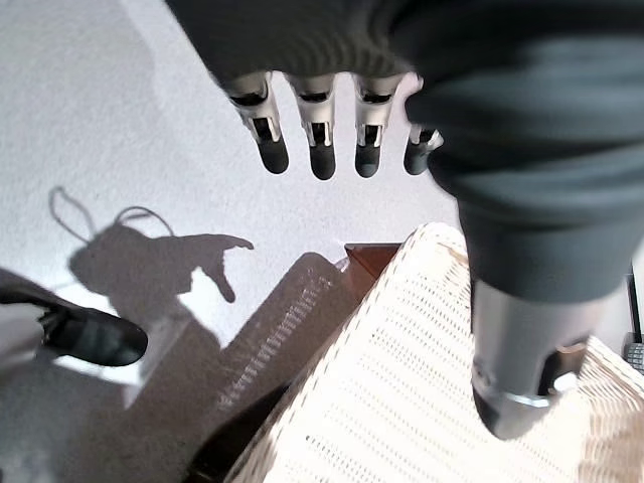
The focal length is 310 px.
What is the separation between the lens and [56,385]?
41.0 cm

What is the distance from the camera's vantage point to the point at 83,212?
446mm

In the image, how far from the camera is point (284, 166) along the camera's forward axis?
0.167 meters

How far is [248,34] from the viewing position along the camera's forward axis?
0.232 feet

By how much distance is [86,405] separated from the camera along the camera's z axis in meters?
0.421

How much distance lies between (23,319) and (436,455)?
1.420 ft

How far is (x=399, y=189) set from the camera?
27.78 inches

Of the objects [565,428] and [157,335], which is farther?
[157,335]

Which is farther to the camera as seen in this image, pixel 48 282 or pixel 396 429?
pixel 48 282

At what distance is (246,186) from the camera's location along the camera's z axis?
0.549 metres

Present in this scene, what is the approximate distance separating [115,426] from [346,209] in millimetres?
507

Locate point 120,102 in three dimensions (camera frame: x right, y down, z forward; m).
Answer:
(-0.317, -0.240, 0.481)

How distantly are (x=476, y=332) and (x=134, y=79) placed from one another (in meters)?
0.612

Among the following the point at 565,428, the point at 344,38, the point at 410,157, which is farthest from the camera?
the point at 565,428

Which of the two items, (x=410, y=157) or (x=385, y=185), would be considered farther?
(x=385, y=185)

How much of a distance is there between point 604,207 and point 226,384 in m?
0.534

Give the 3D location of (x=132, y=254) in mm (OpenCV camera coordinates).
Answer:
(-290, -8, 467)

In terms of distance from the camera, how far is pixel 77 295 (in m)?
0.433

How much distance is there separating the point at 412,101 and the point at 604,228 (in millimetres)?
41

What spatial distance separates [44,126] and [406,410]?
1.915 feet

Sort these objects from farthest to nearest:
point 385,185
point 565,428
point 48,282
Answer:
point 385,185, point 48,282, point 565,428

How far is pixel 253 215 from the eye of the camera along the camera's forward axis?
21.62 inches

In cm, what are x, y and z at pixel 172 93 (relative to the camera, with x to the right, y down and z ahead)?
(-25.4, -27.1, 51.4)
